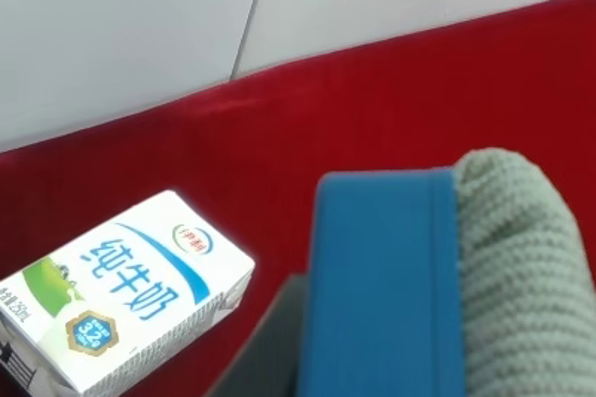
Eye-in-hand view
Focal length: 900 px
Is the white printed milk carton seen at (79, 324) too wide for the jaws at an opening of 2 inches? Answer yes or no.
yes

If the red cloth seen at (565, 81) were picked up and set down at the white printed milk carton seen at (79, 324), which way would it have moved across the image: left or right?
left

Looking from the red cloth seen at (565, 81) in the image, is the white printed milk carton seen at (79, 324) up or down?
down

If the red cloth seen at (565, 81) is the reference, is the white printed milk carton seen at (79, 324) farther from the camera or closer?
closer

